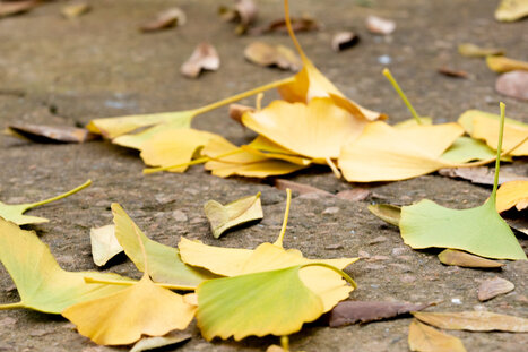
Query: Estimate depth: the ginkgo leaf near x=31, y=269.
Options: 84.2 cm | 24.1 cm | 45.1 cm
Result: 45.1 cm
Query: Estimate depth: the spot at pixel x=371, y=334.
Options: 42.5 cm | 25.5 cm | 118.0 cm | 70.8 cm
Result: 42.5 cm
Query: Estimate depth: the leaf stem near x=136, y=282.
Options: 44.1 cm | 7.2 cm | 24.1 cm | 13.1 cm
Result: 44.1 cm
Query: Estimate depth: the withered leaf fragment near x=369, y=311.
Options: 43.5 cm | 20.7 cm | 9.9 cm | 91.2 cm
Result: 43.5 cm
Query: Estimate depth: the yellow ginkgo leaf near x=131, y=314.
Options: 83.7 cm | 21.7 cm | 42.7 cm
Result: 42.7 cm
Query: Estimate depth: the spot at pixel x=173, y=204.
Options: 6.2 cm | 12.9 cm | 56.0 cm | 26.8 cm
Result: 56.0 cm
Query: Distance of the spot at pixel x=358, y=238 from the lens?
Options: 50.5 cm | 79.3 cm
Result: 50.5 cm
